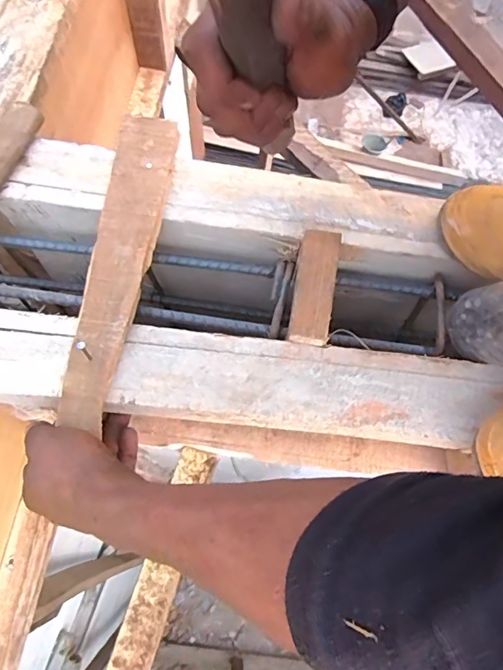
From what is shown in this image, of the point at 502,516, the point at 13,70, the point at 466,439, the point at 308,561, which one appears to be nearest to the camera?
the point at 502,516

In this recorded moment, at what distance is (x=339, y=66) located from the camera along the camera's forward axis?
25.5 centimetres

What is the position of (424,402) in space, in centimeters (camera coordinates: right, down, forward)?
(14.4, 5.6, 38.8)

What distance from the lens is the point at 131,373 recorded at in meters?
0.385

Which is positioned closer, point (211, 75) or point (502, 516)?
point (502, 516)

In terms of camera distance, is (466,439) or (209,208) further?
(209,208)

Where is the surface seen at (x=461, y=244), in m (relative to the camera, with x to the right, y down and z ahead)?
(0.188, -0.081, 0.419)

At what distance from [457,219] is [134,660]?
644 mm

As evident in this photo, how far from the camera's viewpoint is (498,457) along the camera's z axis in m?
0.340

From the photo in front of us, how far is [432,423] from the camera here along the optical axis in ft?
1.250

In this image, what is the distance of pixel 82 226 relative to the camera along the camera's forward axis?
0.461 m

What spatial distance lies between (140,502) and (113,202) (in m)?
0.274

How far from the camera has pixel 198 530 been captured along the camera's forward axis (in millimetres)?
219

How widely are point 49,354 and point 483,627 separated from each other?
35.6 cm

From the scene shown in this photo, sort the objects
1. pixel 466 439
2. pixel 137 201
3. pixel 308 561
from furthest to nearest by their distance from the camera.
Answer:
1. pixel 137 201
2. pixel 466 439
3. pixel 308 561

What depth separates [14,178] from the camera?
445 millimetres

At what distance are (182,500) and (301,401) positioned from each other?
167 mm

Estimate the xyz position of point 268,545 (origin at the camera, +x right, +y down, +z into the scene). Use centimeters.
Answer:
(0.7, 8.8, 19.4)

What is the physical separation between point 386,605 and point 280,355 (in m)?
0.260

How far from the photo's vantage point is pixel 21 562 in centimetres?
65.7

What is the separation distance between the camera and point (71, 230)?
0.476 meters

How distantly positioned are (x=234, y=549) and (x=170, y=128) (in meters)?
0.390
